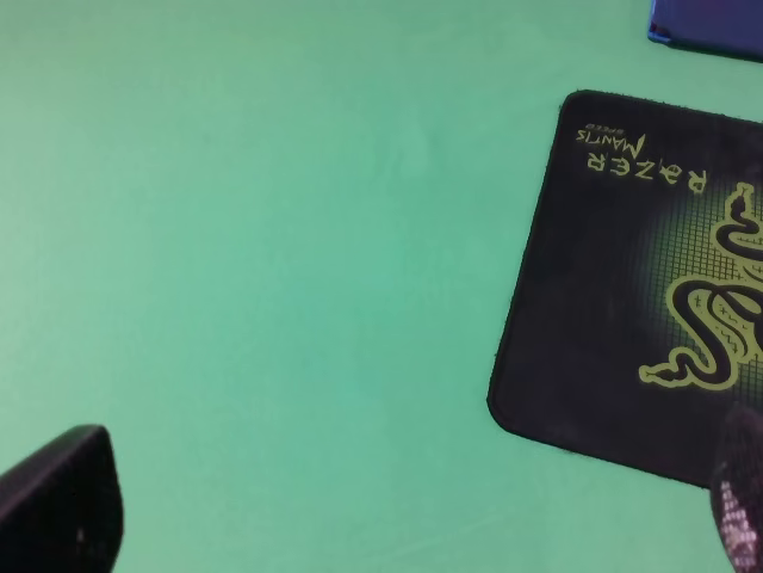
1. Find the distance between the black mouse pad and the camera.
around 391 millimetres
